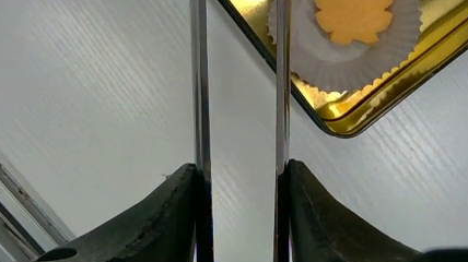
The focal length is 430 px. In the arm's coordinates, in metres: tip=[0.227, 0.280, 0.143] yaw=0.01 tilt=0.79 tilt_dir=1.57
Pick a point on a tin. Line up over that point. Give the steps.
Tin: pixel (344, 121)
Spot straight below the gripper: (249, 130)
Gap right in the image ≈ 0.054 m
Gap up in the image ≈ 0.006 m
Image right, in the arm's axes = (cos(yaw), sin(yaw)) = (cos(0.01), sin(0.01)) = (1.000, 0.010)
Image up, in the arm's axes = (-sin(yaw), cos(yaw)) = (-0.010, 1.000)
Move = gap right × image right + gap up × image up = 0.054 × (1.000, 0.010) + 0.006 × (-0.010, 1.000) = (0.054, 0.007) m
New position = tip + move = (0.227, 0.280) + (0.054, 0.007) = (0.281, 0.287) m
Distance to move = √(0.054² + 0.007²) = 0.054 m
Lined up before moving (within 0.02 m)? 0.054 ≥ 0.02, so no
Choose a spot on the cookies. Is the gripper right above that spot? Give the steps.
Cookies: pixel (354, 4)
Spot straight below the gripper: (249, 130)
Gap right in the image ≈ 0.059 m
Gap up in the image ≈ 0.070 m
Image right, in the arm's axes = (cos(yaw), sin(yaw)) = (cos(0.01), sin(0.01)) = (1.000, 0.010)
Image up, in the arm's axes = (-sin(yaw), cos(yaw)) = (-0.010, 1.000)
Move = gap right × image right + gap up × image up = 0.059 × (1.000, 0.010) + 0.070 × (-0.010, 1.000) = (0.058, 0.071) m
New position = tip + move = (0.227, 0.280) + (0.058, 0.071) = (0.285, 0.351) m
Distance to move = √(0.058² + 0.071²) = 0.092 m
Lined up (within 0.02 m)? 0.092 ≥ 0.02, so no
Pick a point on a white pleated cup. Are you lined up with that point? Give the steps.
White pleated cup: pixel (344, 63)
Spot straight below the gripper: (249, 130)
Gap right in the image ≈ 0.053 m
Gap up in the image ≈ 0.038 m
Image right, in the arm's axes = (cos(yaw), sin(yaw)) = (cos(0.01), sin(0.01)) = (1.000, 0.010)
Image up, in the arm's axes = (-sin(yaw), cos(yaw)) = (-0.010, 1.000)
Move = gap right × image right + gap up × image up = 0.053 × (1.000, 0.010) + 0.038 × (-0.010, 1.000) = (0.053, 0.039) m
New position = tip + move = (0.227, 0.280) + (0.053, 0.039) = (0.280, 0.319) m
Distance to move = √(0.053² + 0.039²) = 0.066 m
Lined up (within 0.02 m)? 0.066 ≥ 0.02, so no
